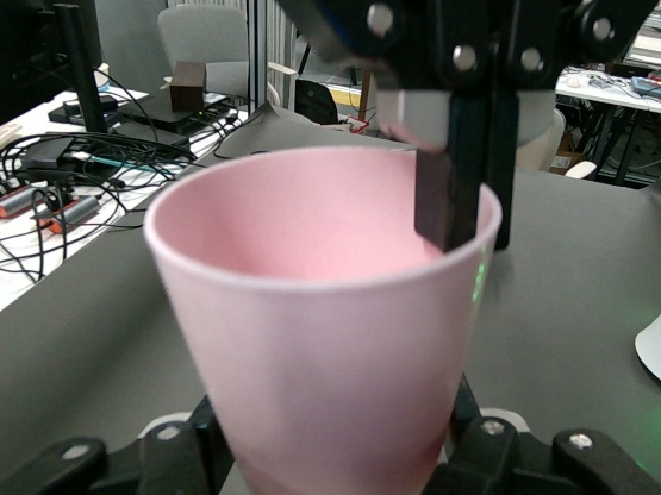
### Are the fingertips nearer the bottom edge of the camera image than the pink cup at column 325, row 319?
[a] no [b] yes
[b]

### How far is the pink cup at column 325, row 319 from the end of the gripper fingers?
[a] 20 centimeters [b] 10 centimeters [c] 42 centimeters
[b]

